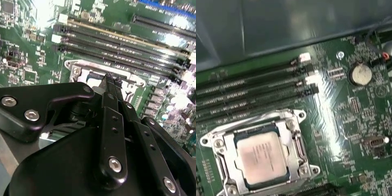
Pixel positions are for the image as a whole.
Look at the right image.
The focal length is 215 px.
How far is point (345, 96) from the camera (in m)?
0.21
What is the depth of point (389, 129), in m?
0.21
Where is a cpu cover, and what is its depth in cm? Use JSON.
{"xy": [293, 155], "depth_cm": 20.0}
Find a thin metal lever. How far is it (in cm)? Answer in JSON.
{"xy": [298, 145], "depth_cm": 20.1}
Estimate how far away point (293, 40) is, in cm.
18.6
